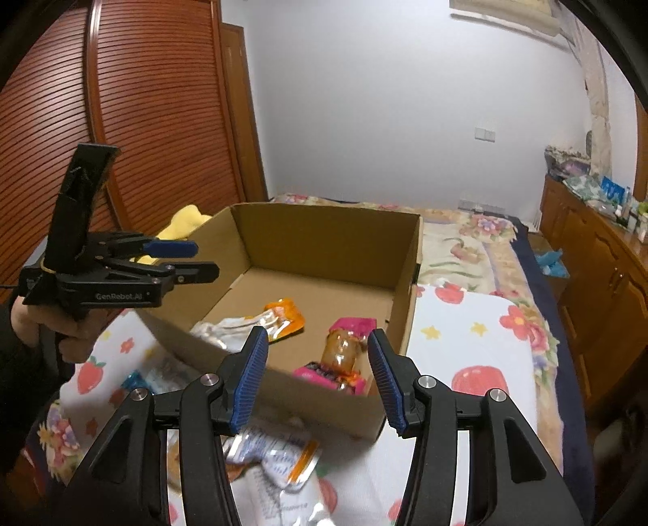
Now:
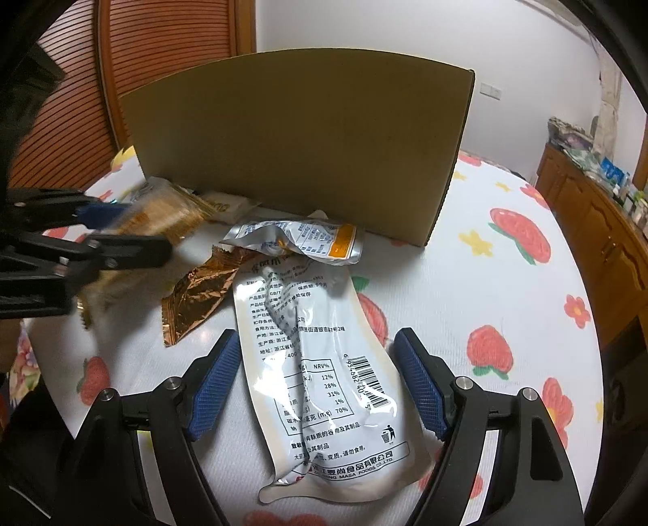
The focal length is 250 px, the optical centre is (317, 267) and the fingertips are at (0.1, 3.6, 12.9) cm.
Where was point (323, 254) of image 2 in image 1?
[285, 475]
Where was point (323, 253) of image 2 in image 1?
[286, 475]
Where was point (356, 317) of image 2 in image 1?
[315, 498]
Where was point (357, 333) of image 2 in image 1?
[315, 507]
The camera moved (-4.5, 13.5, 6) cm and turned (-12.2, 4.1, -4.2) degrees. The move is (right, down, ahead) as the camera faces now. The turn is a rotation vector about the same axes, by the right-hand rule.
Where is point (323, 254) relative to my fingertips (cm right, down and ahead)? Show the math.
Match in image 1: (285, 475)
Lens distortion: too large to triangulate
Depth by eye ≈ 12.1 cm
Right of the camera = (x - centre x) · depth / focal length = (323 - 317) · 12.1 / 250 = 0.3 cm
Down from the camera = (y - centre y) · depth / focal length = (254 - 267) · 12.1 / 250 = -0.6 cm
From the fingertips = (right, down, depth) - fingertips = (0.3, -0.6, 12.1) - (0.1, 3.6, 12.9) = (0.2, -4.2, -0.8) cm
Between the fingers? no
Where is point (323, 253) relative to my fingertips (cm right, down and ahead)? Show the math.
Match in image 1: (286, 475)
Lens distortion: too large to triangulate
Depth by eye ≈ 12.2 cm
Right of the camera = (x - centre x) · depth / focal length = (323 - 317) · 12.2 / 250 = 0.3 cm
Down from the camera = (y - centre y) · depth / focal length = (253 - 267) · 12.2 / 250 = -0.7 cm
From the fingertips = (right, down, depth) - fingertips = (0.3, -0.7, 12.2) - (0.1, 3.6, 12.9) = (0.2, -4.3, -0.7) cm
Between the fingers? no
